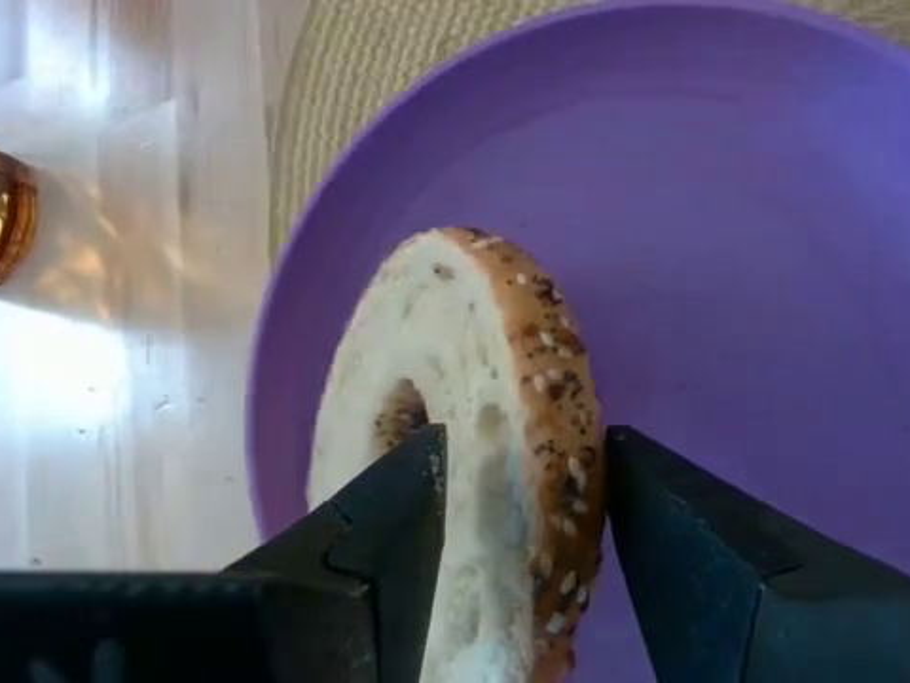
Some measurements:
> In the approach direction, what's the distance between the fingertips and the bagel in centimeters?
0.7cm
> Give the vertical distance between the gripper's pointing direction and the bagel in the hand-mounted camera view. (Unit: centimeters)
1.7cm up
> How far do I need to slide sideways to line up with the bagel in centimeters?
1.3cm left
